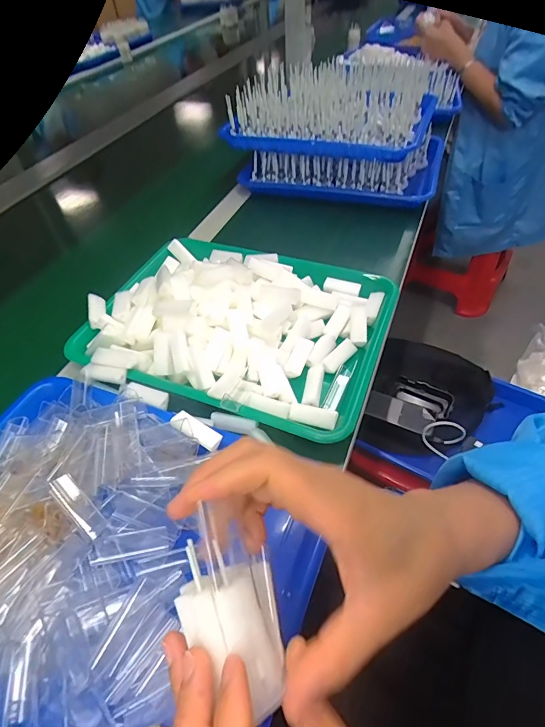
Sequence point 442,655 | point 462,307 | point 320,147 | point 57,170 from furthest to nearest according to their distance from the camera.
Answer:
point 462,307 > point 57,170 > point 320,147 > point 442,655

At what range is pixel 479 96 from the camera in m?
1.113

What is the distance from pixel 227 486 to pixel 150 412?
222 mm

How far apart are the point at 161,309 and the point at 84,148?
1097 mm

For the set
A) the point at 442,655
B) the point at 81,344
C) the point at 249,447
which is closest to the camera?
the point at 249,447

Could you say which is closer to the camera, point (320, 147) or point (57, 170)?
point (320, 147)

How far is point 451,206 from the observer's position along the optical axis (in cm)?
129.3

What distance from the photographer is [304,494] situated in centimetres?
17.7

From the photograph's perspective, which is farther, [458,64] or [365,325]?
[458,64]

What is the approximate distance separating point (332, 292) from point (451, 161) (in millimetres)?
1052

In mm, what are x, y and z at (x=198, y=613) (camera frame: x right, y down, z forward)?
(-33, 110, 177)

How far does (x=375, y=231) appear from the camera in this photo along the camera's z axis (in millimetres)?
687

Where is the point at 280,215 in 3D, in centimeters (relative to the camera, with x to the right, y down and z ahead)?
(1.4, -27.5, 74.7)

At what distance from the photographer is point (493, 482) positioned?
25.1 centimetres

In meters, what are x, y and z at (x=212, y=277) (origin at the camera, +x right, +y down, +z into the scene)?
(-0.070, -0.101, 0.469)

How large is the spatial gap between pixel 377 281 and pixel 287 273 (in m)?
0.114

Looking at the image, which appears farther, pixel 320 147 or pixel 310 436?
pixel 320 147

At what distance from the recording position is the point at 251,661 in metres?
0.172

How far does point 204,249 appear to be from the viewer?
578mm

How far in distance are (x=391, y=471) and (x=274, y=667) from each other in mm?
521

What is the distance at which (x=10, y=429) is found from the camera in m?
0.384

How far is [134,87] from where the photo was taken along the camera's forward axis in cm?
170.2

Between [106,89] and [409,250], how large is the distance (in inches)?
68.54
